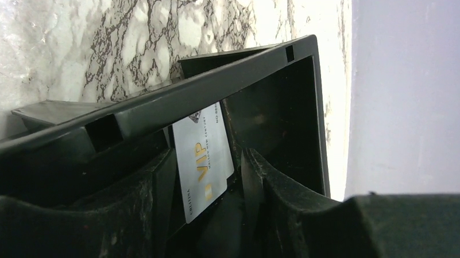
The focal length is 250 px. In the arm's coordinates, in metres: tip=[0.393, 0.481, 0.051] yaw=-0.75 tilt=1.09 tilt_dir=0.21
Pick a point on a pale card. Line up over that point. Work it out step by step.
Pale card: pixel (201, 171)
Going straight down, the gripper lands at: (183, 148)
Error right in the picture ~ 0.018 m
Error up in the picture ~ -0.020 m
Picture right, in the arm's axes = (cos(yaw), sin(yaw)) = (cos(-0.75), sin(-0.75)) = (0.732, -0.682)
Picture up, in the arm's axes = (-sin(yaw), cos(yaw)) = (0.682, 0.732)
Move = error right * picture right + error up * picture up = 0.018 * (0.732, -0.682) + (-0.020) * (0.682, 0.732) = (0.000, -0.027) m
Goal = tip + move = (0.393, 0.481) + (0.000, -0.027) = (0.393, 0.454) m
Distance to move = sqrt(0.000**2 + (-0.027)**2) = 0.027 m
Lined up already (within 0.02 m)? 0.027 >= 0.02, so no
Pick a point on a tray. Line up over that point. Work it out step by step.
Tray: pixel (216, 92)
Going straight down, the gripper lands at: (183, 148)
Error right in the picture ~ -0.042 m, ignoring height (the point only appears right of the landing spot because of the viewpoint)
Error up in the picture ~ 0.032 m
Picture right, in the arm's axes = (cos(yaw), sin(yaw)) = (cos(-0.75), sin(-0.75)) = (0.732, -0.682)
Picture up, in the arm's axes = (-sin(yaw), cos(yaw)) = (0.682, 0.732)
Move = error right * picture right + error up * picture up = -0.042 * (0.732, -0.682) + 0.032 * (0.682, 0.732) = (-0.009, 0.052) m
Goal = tip + move = (0.393, 0.481) + (-0.009, 0.052) = (0.384, 0.533) m
Distance to move = sqrt((-0.009)**2 + 0.052**2) = 0.053 m
Lined up already (within 0.02 m)? 0.053 >= 0.02, so no
